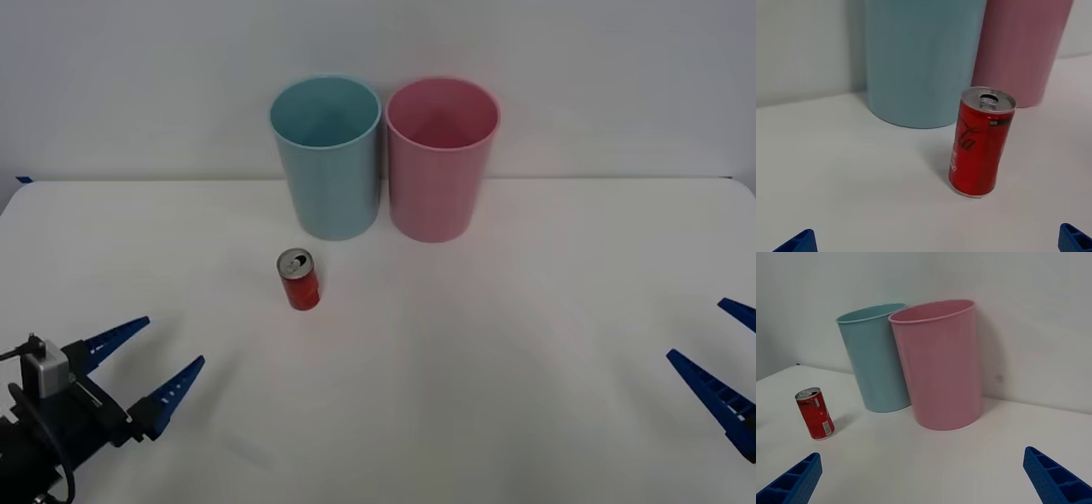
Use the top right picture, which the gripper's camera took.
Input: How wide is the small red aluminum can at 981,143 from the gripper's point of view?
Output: 4.6 centimeters
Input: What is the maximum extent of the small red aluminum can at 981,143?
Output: 10.9 centimeters
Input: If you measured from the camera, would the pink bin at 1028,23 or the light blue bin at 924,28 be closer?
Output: The light blue bin
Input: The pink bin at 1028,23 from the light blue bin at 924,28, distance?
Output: 16.8 centimeters
